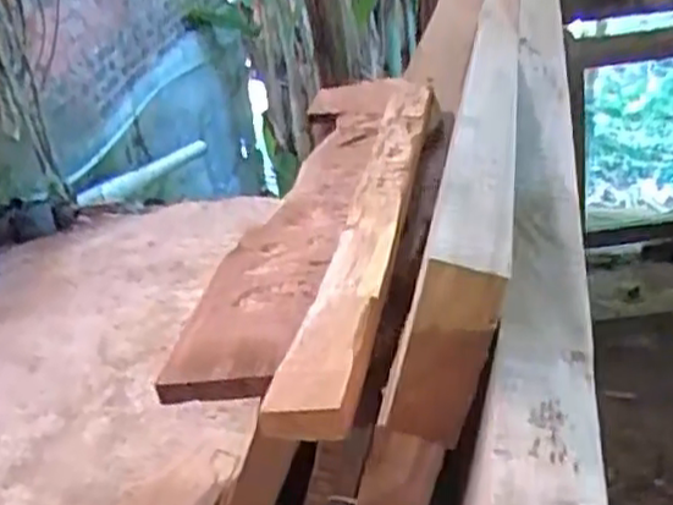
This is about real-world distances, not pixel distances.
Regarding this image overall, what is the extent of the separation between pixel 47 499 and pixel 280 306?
105.6 centimetres

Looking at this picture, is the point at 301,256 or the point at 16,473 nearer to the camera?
the point at 301,256

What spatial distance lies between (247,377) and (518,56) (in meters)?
0.381

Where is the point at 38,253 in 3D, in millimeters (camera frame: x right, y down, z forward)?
(-903, 5, 2483)

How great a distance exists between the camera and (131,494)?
1.351 m

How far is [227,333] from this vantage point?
20.36 inches

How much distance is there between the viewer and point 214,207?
262.4 cm

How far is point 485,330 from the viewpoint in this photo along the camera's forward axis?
33.1cm

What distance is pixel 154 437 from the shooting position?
1472 mm

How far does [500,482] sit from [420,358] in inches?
4.03

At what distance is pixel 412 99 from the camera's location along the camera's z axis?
84.0 centimetres

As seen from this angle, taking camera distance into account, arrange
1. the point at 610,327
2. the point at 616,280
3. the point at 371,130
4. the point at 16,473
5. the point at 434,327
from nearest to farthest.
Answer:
the point at 434,327
the point at 371,130
the point at 16,473
the point at 610,327
the point at 616,280

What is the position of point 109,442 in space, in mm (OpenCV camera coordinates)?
(-424, 355, 1518)

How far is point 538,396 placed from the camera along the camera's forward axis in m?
0.291

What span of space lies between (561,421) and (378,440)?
0.361 ft

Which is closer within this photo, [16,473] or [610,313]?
[16,473]

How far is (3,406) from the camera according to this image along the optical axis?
1.644 m

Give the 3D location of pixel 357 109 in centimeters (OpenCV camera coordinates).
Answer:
(2.2, -14.9, 85.1)

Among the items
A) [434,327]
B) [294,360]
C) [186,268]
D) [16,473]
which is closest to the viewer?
[434,327]

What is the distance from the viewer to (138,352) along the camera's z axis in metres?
1.824

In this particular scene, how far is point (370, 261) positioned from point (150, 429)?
1.092m

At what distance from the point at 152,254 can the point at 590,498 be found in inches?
88.66

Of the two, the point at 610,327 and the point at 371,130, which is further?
the point at 610,327
